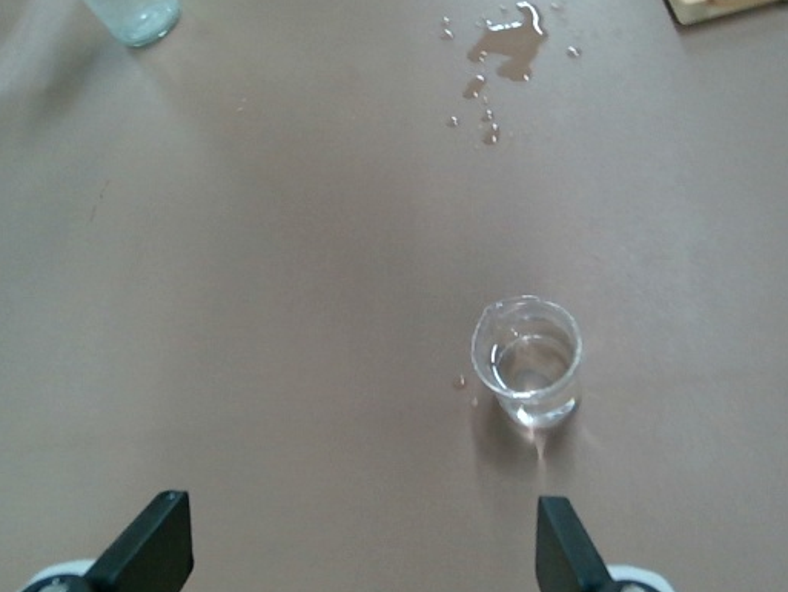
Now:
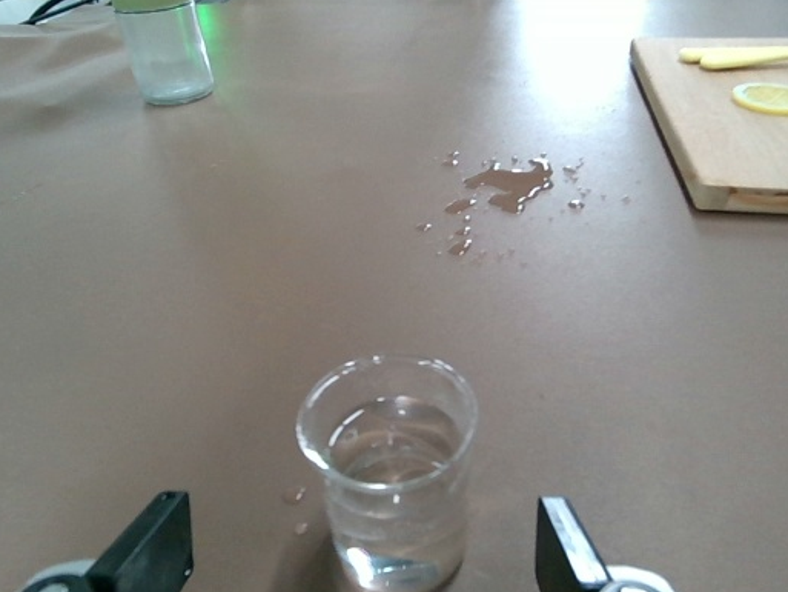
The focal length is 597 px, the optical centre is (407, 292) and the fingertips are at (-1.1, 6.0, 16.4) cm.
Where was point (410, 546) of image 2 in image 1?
[553, 404]
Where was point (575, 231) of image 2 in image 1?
[581, 85]
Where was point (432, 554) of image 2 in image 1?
[566, 401]
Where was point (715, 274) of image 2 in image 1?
[708, 96]
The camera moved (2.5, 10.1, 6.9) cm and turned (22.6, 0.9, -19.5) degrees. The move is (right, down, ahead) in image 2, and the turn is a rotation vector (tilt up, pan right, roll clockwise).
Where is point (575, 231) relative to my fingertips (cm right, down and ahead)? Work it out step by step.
In image 1: (581, 85)
Lens distortion: small
Without the rotation = (581, 85) rotated by (-22.6, -0.9, 19.5) degrees = (583, 389)
Shift in y = 389 − 231 = 158 px
Pixels from centre = 389 − 292 = 97 px
Depth = (focal length × move down − pixels from centre × move ahead) ÷ shift = (597 × 10.1 − 97 × 6.9) ÷ 158 = (6029.7 − 669.3) ÷ 158 = 5360.4 ÷ 158 = 33.9 cm
Right of the camera = (x − centre x) × depth ÷ focal length = (575 − 407) × 33.9 ÷ 597 = 9.5 cm
Down from the camera = (y − centre y) × depth ÷ focal length = (231 − 292) × 33.9 ÷ 597 = -3.5 cm
From the fingertips = (right, down, depth) − fingertips = (9.5, -3.5, 33.9) − (-1.1, 6.0, 16.4) = (10.6, -9.5, 17.5) cm
Would closing now pinch that exact spot? no
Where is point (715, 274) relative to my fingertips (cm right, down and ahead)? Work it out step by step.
In image 1: (708, 96)
Lens distortion: small
Without the rotation = (708, 96) rotated by (-22.6, -0.9, 19.5) degrees = (699, 441)
Shift in y = 441 − 274 = 167 px
Pixels from centre = 441 − 292 = 149 px
Depth = (focal length × move down − pixels from centre × move ahead) ÷ shift = (597 × 10.1 − 149 × 6.9) ÷ 167 = (6029.7 − 1028.1) ÷ 167 = 5001.6 ÷ 167 = 29.9 cm
Right of the camera = (x − centre x) × depth ÷ focal length = (715 − 407) × 29.9 ÷ 597 = 15.4 cm
Down from the camera = (y − centre y) × depth ÷ focal length = (274 − 292) × 29.9 ÷ 597 = -0.9 cm
From the fingertips = (right, down, depth) − fingertips = (15.4, -0.9, 29.9) − (-1.1, 6.0, 16.4) = (16.5, -6.9, 13.5) cm
Would closing now pinch that exact spot? no
